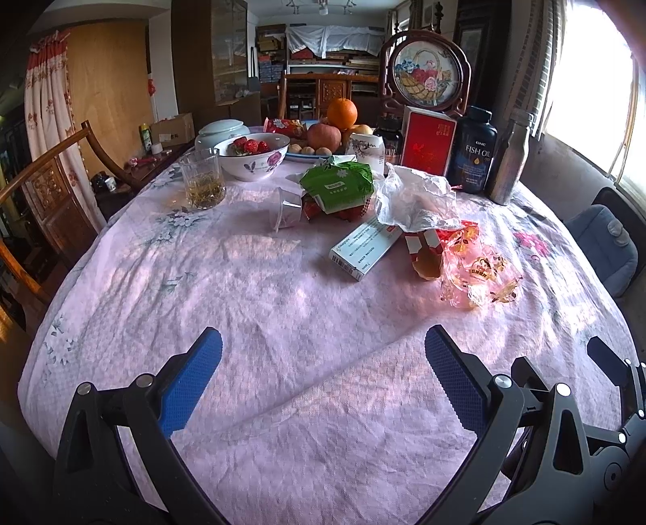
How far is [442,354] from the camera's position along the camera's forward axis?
0.090 metres

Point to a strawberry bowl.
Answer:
[252,155]

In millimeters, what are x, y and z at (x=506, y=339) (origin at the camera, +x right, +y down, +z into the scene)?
(199, 87, 206)

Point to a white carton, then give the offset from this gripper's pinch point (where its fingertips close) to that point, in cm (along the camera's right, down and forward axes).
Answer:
(365, 244), offset (4.9, -5.1, 15.3)

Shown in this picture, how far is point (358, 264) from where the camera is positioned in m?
0.263

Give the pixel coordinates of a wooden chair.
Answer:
(49,169)

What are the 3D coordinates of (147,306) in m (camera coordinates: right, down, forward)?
(-0.197, 0.054, 0.223)

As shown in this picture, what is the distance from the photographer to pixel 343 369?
0.194 m

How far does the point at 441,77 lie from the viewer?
47.3 cm

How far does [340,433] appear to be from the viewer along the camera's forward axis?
153 millimetres

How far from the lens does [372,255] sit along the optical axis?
27.5 centimetres

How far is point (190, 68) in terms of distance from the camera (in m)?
1.518

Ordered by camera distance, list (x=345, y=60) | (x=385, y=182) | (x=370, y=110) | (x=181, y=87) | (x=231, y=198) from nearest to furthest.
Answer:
1. (x=385, y=182)
2. (x=231, y=198)
3. (x=370, y=110)
4. (x=181, y=87)
5. (x=345, y=60)

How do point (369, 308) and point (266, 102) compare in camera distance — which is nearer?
point (369, 308)

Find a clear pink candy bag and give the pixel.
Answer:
(481,278)

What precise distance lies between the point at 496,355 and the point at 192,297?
323 mm

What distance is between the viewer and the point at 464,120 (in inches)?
14.73

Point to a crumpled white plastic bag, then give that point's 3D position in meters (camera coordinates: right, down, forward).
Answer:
(416, 198), at (0.127, -0.083, 0.318)

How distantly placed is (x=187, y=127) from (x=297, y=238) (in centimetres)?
217.7

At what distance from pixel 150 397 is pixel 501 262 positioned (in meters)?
0.325

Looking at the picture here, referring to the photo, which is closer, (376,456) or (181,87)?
(376,456)

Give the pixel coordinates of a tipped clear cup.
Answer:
(288, 208)

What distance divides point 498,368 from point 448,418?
78 millimetres
